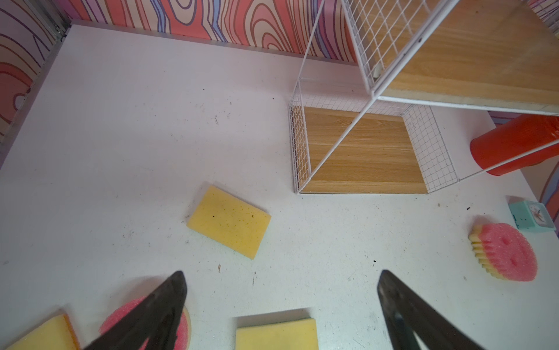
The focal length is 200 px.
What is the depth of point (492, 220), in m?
0.438
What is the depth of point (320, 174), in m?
0.382
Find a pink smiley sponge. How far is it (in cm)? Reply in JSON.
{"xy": [503, 250], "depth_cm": 36.9}
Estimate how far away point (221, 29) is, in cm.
48.7
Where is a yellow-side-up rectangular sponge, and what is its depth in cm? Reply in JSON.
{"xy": [228, 220], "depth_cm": 31.0}
